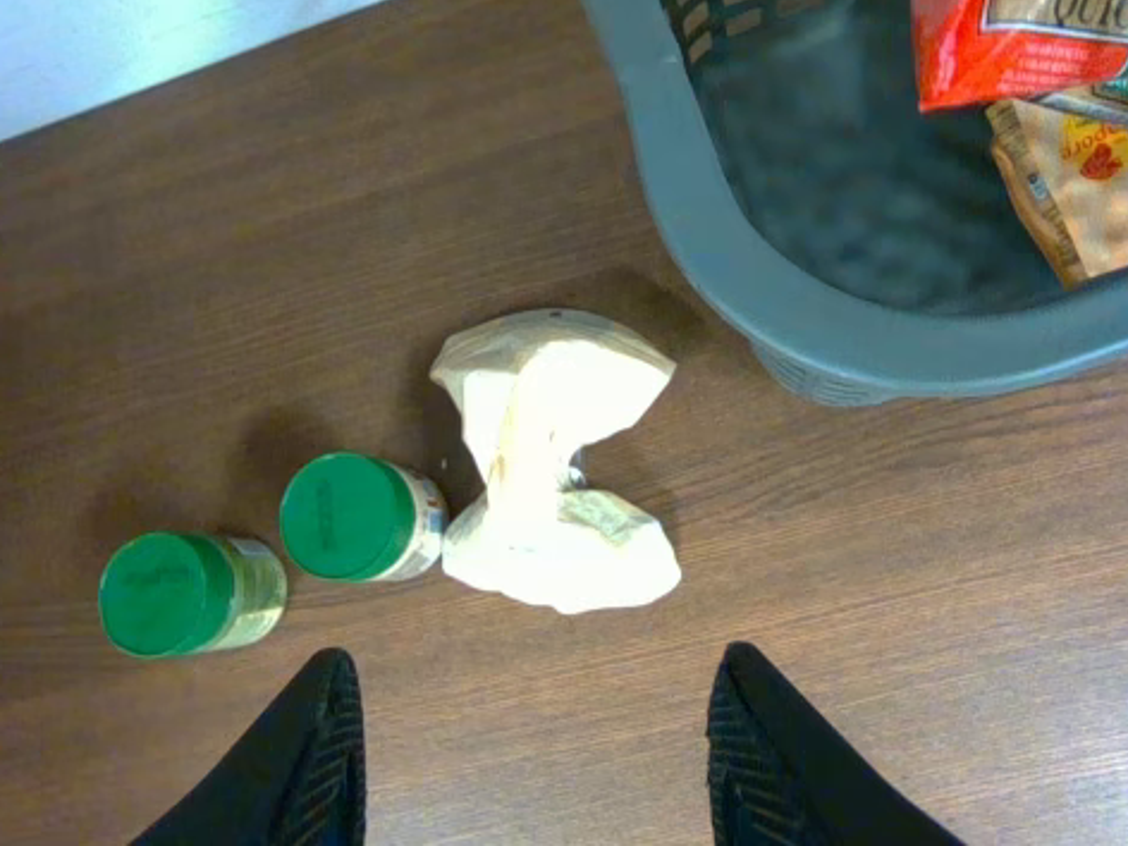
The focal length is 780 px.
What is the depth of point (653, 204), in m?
0.191
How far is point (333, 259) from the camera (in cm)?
52.5
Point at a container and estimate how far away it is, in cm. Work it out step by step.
Location: (189, 586)
Edge pixels: (192, 534), (192, 653)
Size in the image = 653 - 534 = 119 px
Physical size: about 6.3 cm
Depth = focal length * physical size / size in the image = 780 * 6.3 / 119 = 41.3 cm
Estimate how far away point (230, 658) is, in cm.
48.4
